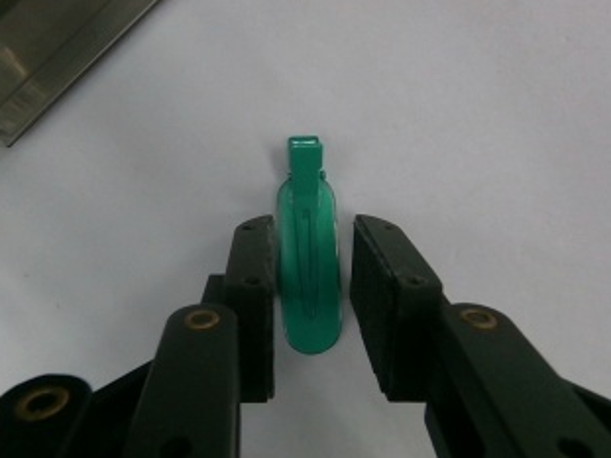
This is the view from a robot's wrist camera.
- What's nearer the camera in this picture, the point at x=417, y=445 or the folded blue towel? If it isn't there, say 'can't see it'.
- can't see it
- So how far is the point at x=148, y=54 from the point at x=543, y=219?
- 10.9 cm
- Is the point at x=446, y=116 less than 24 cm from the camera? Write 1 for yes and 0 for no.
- 1
